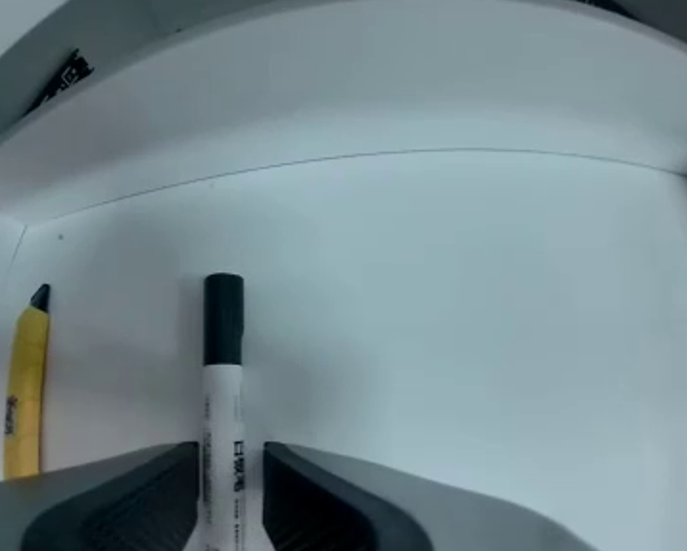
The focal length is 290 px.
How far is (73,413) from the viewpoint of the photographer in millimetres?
96

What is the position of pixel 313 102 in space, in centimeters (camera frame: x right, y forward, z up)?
(-0.9, 12.2, 7.6)

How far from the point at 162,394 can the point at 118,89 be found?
0.472ft

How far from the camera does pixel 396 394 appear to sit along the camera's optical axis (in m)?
0.11

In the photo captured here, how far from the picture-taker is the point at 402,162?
148 mm

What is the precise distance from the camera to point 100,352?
10.9cm

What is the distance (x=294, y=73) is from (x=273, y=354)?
0.381ft

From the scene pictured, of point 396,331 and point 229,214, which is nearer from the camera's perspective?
point 396,331

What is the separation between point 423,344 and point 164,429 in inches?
4.51

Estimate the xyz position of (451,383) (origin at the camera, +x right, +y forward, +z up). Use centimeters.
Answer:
(4.2, 10.9, -3.9)

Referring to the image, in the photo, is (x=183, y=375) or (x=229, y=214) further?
(x=229, y=214)

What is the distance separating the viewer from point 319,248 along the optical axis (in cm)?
13.0

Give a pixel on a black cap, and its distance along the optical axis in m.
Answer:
(225, 321), 0.106 m

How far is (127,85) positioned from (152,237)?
8.0cm

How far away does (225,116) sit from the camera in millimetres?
119

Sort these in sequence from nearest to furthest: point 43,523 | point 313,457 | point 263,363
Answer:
point 43,523 < point 313,457 < point 263,363

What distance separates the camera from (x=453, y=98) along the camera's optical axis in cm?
12.6

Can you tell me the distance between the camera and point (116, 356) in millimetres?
109
